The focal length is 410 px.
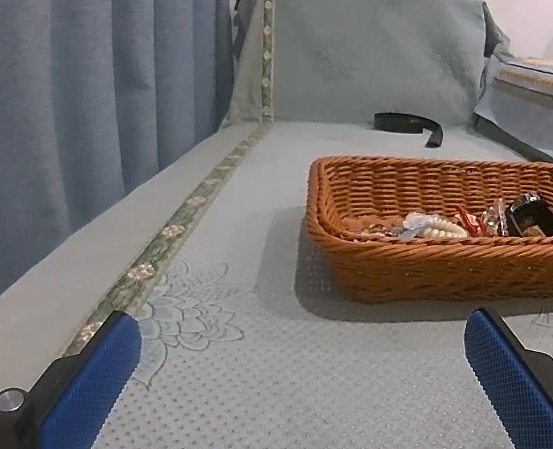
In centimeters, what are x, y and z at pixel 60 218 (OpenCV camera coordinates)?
(-29.1, -0.4, 49.5)

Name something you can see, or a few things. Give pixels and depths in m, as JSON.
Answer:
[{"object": "brown wicker basket", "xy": [471, 269], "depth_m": 0.244}]

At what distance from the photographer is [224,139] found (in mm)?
925

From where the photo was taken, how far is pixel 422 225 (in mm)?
295

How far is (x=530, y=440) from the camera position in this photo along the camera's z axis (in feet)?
0.211

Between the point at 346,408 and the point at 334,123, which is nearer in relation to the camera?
the point at 346,408

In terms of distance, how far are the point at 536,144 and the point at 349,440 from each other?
820 millimetres

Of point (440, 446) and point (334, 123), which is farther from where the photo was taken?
point (334, 123)

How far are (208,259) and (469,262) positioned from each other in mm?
213

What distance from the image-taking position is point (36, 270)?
35.8 centimetres

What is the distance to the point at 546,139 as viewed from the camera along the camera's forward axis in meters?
0.704

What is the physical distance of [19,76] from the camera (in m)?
0.390

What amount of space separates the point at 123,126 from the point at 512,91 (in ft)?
3.069

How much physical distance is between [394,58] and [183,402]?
112.9 centimetres

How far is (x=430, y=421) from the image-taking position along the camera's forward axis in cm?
17.8

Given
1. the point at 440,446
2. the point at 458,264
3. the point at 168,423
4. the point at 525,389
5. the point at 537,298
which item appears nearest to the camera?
the point at 525,389

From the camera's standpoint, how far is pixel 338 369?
222 millimetres

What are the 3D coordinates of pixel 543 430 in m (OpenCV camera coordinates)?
(0.052, 0.042, 0.061)
